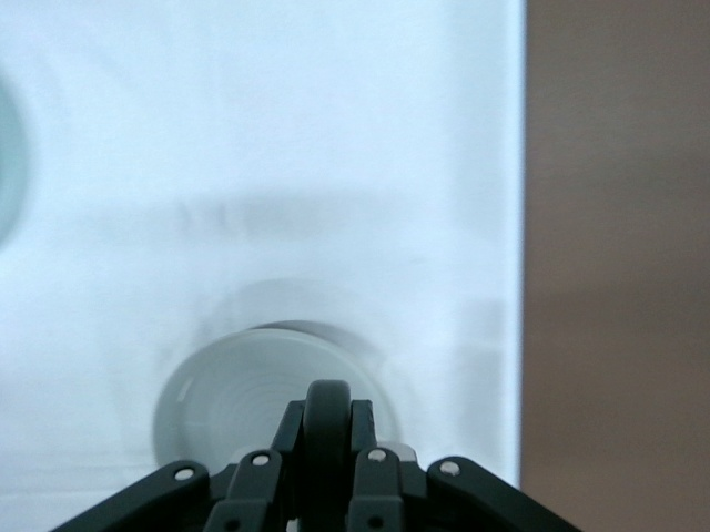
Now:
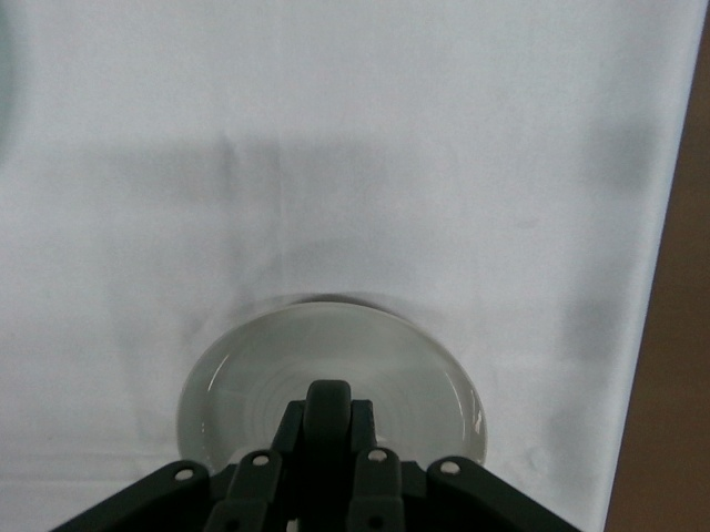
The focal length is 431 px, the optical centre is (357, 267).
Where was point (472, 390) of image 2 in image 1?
[391, 397]
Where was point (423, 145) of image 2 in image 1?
[332, 205]
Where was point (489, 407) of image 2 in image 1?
[408, 411]
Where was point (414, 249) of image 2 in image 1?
[333, 285]
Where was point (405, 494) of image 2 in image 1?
on the gripper
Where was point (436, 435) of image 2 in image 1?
hidden
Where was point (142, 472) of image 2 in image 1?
[126, 482]
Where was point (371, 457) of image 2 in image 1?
on the gripper
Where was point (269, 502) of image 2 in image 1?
on the gripper
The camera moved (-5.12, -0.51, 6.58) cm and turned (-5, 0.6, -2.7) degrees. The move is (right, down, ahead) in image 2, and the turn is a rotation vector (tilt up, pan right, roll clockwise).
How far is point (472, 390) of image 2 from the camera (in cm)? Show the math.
In image 1: (391, 397)
Lens distortion: small
Without the rotation = (391, 397) rotated by (5, -0.6, 2.7) degrees = (381, 358)
Disparity in x = 381 - 472 = -91 px
Pixels from centre = 381 - 357 = 24 px
Depth = (focal length * move right - pixels from centre * move ahead) / disparity = (431 * (-5.12) - 24 * 6.58) / (-91) = (-2206.72 - 157.92) / (-91) = -2364.64 / (-91) = 26.0 cm
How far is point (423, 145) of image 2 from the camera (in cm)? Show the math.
In image 1: (332, 205)
Lens distortion: small
Without the rotation = (332, 205) rotated by (5, -0.6, 2.7) degrees = (331, 165)
Disparity in x = 331 - 423 = -92 px
Pixels from centre = 331 - 357 = -26 px
Depth = (focal length * move right - pixels from centre * move ahead) / disparity = (431 * (-5.12) - (-26) * 6.58) / (-92) = (-2206.72 - (-171.08)) / (-92) = -2035.64 / (-92) = 22.1 cm
